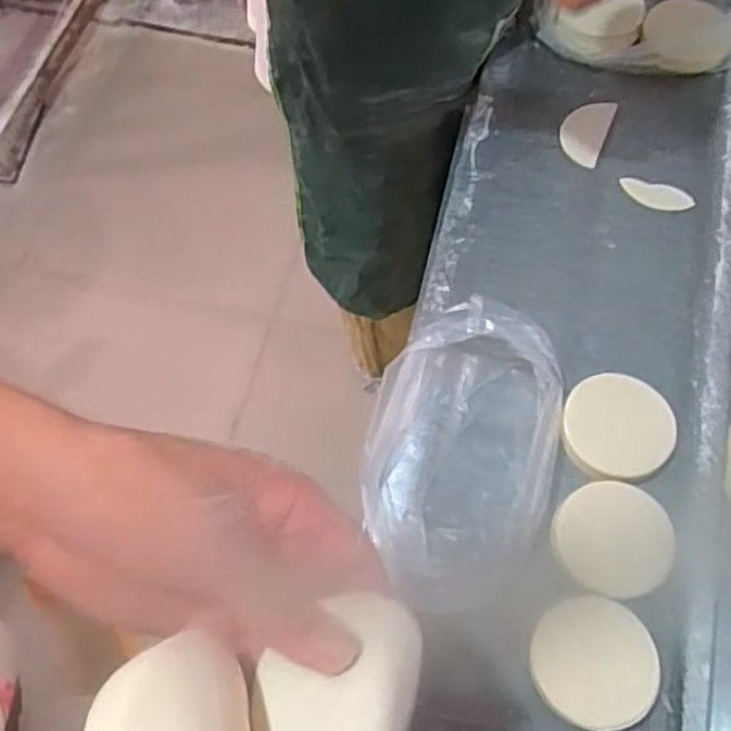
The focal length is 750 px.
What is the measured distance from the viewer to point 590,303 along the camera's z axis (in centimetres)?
67.3

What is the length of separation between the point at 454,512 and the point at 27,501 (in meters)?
0.378

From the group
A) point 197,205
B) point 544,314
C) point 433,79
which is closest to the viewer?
point 544,314

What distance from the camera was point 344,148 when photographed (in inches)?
33.58

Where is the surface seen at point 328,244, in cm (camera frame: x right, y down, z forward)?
(-5.1, -16.8, 104.4)

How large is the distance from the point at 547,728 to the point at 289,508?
0.336 m

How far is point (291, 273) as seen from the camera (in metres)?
1.641

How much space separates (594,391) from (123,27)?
78.50 inches

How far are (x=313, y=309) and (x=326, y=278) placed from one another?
481mm

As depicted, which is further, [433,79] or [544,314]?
[433,79]

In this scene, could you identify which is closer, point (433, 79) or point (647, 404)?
point (647, 404)

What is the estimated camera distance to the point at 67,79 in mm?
2038

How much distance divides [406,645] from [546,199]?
1.788 ft

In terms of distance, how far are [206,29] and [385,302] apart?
4.406 feet

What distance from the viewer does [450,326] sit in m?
0.605

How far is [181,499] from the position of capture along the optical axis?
269 millimetres

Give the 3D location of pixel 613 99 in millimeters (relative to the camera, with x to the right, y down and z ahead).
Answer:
(256, -275, 775)

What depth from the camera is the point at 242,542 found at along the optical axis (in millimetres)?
274

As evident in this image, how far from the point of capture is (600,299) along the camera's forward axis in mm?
673

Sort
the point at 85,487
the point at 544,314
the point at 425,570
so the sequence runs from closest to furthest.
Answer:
1. the point at 85,487
2. the point at 425,570
3. the point at 544,314

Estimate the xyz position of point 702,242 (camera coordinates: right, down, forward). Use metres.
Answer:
(0.310, -0.113, 0.689)

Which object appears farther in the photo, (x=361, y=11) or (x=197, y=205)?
(x=197, y=205)

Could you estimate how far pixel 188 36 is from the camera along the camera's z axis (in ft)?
6.847
